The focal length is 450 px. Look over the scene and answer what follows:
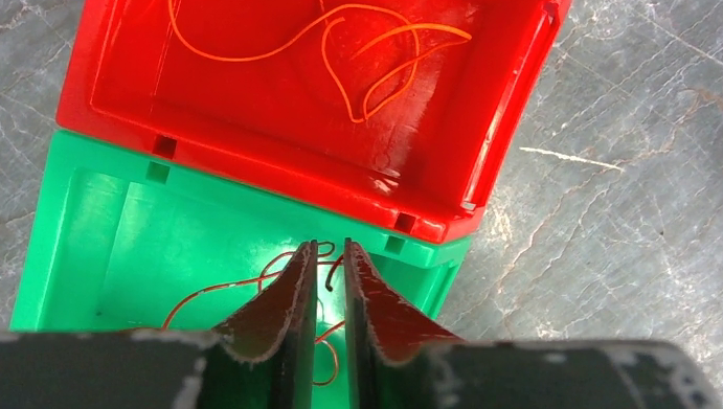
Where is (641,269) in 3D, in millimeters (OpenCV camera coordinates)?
(179, 41, 298)

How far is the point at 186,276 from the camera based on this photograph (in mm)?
239

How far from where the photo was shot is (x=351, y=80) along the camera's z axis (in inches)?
8.99

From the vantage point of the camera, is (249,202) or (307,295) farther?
(249,202)

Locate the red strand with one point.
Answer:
(243, 282)

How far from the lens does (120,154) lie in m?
0.145

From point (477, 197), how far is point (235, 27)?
0.461ft

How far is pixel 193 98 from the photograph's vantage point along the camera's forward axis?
0.706 ft

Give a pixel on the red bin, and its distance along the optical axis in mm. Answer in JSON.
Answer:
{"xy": [251, 157], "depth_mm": 158}

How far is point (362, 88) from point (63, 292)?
162 mm

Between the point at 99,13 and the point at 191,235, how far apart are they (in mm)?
127

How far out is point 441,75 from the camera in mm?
237

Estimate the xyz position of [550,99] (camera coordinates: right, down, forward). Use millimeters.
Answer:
(105, -58, 255)

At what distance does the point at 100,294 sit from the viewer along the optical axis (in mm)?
231

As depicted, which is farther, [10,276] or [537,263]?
[537,263]

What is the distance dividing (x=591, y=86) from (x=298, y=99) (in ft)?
0.540

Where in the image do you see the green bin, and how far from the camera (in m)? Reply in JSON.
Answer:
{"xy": [84, 204], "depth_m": 0.162}

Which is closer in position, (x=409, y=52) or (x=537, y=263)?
(x=409, y=52)

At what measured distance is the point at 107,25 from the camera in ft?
0.440

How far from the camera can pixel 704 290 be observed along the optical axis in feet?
1.024

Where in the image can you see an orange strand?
(326, 55)
